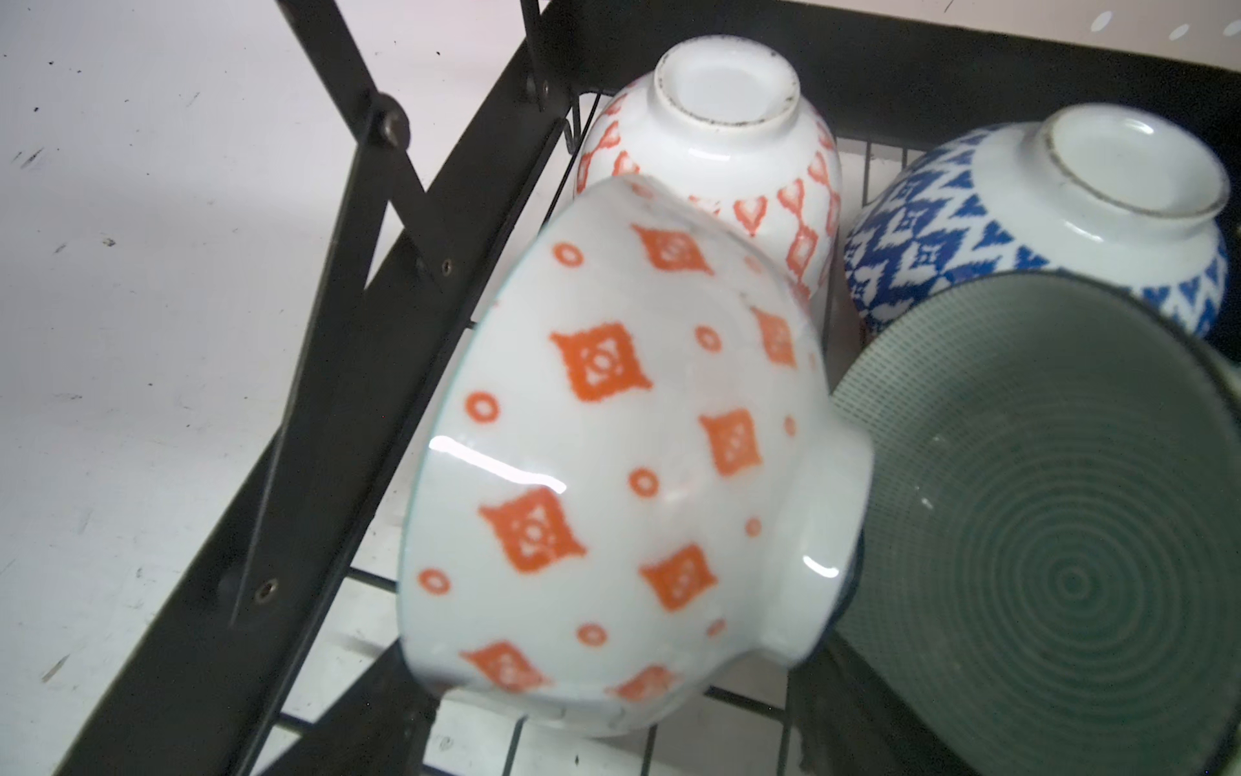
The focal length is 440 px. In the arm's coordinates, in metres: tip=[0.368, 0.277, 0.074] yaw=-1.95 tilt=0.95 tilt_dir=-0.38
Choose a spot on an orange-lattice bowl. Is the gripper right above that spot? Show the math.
Orange-lattice bowl: at (725, 134)
Where the gripper would land: (620, 631)
Offset right in the image ≈ 0.033 m
Offset up in the image ≈ 0.130 m
Image right, in the arm's axes = (cos(yaw), sin(yaw)) = (cos(-1.95), sin(-1.95)) = (-0.370, -0.929)
Image up, in the arm's axes = (-sin(yaw), cos(yaw)) = (0.929, -0.370)
Move = offset right × image right + offset up × image up = 0.033 × (-0.370, -0.929) + 0.130 × (0.929, -0.370) = (0.109, -0.079) m
New position = tip + move = (0.368, 0.277) + (0.109, -0.079) = (0.477, 0.198) m
Distance to move = √(0.109² + (-0.079)²) = 0.135 m
Lined up (within 0.02 m)? 0.135 ≥ 0.02, so no
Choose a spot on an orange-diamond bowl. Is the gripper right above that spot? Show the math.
Orange-diamond bowl: at (605, 470)
Where the gripper would land: (620, 631)
Offset right in the image ≈ -0.002 m
Offset up in the image ≈ 0.018 m
Image right, in the arm's axes = (cos(yaw), sin(yaw)) = (cos(-1.95), sin(-1.95)) = (-0.370, -0.929)
Image up, in the arm's axes = (-sin(yaw), cos(yaw)) = (0.929, -0.370)
Move = offset right × image right + offset up × image up = -0.002 × (-0.370, -0.929) + 0.018 × (0.929, -0.370) = (0.017, -0.005) m
New position = tip + move = (0.368, 0.277) + (0.017, -0.005) = (0.385, 0.272) m
Distance to move = √(0.017² + (-0.005)²) = 0.018 m
Lined up (within 0.02 m)? 0.018 < 0.02, so yes
